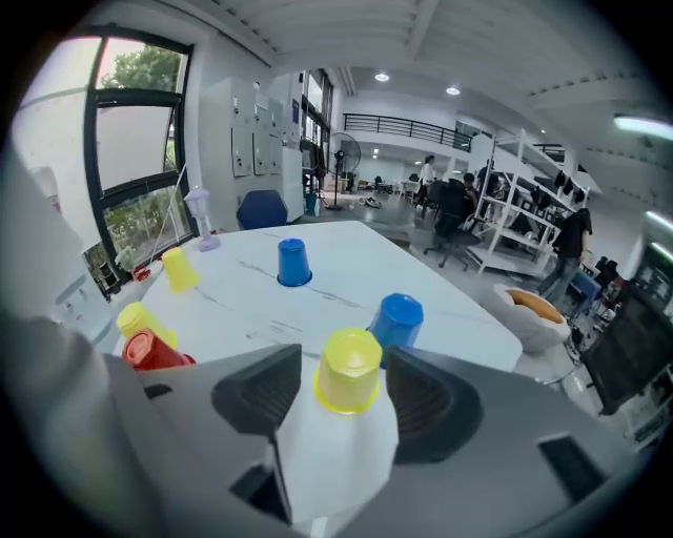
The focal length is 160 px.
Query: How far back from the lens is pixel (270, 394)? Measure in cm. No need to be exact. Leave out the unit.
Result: 7
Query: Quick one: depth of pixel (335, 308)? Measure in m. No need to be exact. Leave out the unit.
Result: 0.26
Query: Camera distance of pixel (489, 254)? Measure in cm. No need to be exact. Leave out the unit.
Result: 175
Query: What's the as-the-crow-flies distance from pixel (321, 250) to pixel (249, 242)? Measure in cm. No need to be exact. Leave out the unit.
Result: 24
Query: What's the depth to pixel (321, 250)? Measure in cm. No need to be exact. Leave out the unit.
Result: 44
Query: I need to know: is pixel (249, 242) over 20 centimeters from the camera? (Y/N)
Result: Y
